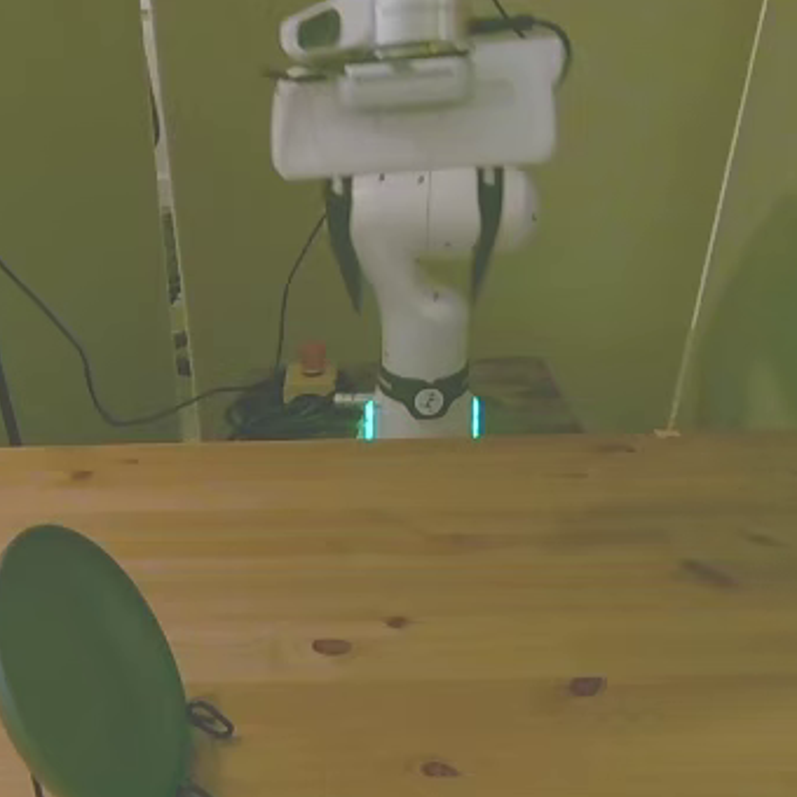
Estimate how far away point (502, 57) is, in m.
0.606
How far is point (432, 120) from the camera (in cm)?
62.8
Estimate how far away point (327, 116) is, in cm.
64.2
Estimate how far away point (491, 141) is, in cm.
62.6
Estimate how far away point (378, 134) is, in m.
0.638
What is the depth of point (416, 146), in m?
0.636
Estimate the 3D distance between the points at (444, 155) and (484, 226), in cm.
5.7
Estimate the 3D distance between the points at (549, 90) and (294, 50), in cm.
17.4
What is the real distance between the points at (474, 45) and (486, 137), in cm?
5.8
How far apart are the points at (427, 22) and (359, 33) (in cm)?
4.5
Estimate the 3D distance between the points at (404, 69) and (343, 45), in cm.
4.4
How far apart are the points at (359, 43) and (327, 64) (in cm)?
2.6
